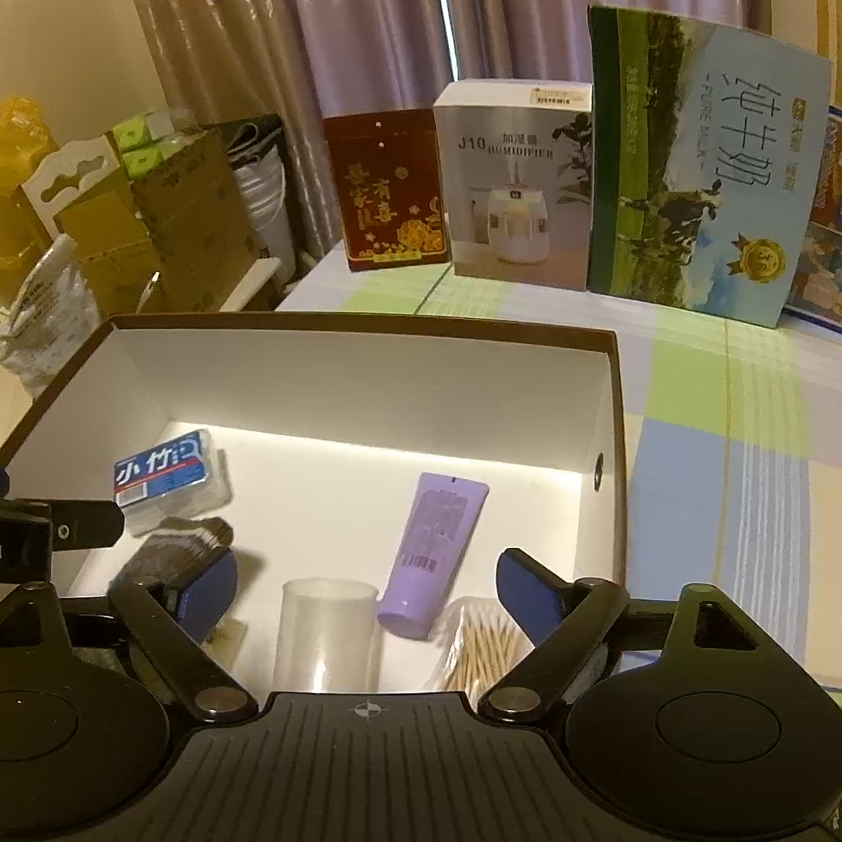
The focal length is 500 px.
With the purple tube as the goal, is the required motion of the yellow bag seen at (x=2, y=156) to the left or to the right in the image? Format: JSON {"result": "right"}
If a person carried the yellow bag seen at (x=2, y=156) to the purple tube, would they be moving it farther from the camera or closer to the camera? Format: JSON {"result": "closer"}
If someone slid the purple tube over to the yellow bag seen at (x=2, y=156), would it travel up or down in the frame? Format: JSON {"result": "up"}
The gripper's maximum opening is 8 centimeters. Is the purple tube too wide to go between the fingers? Format: JSON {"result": false}
